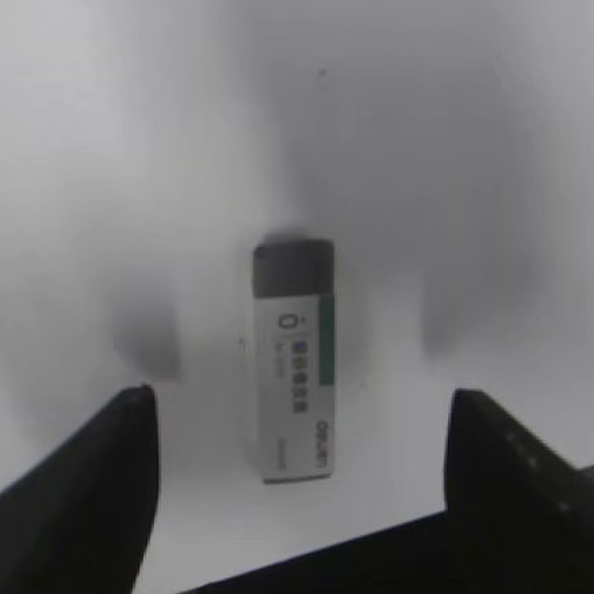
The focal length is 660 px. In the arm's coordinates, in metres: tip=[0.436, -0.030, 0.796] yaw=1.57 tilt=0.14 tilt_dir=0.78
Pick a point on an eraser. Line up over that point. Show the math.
Eraser: pixel (294, 357)
Where the gripper would land: (292, 397)
Offset right in the picture ~ 0.000 m
Offset up in the picture ~ 0.009 m
Picture right, in the arm's axes = (cos(yaw), sin(yaw)) = (cos(1.57), sin(1.57)) = (0.001, 1.000)
Picture up, in the arm's axes = (-sin(yaw), cos(yaw)) = (-1.000, 0.001)
Move = offset right * picture right + offset up * picture up = 0.000 * (0.001, 1.000) + 0.009 * (-1.000, 0.001) = (-0.009, 0.000) m
Target = tip + move = (0.436, -0.030) + (-0.009, 0.000) = (0.427, -0.030) m
Length of the move = sqrt((-0.009)**2 + 0.000**2) = 0.009 m
Lined up before moving (within 0.02 m)? 0.009 < 0.02, so yes
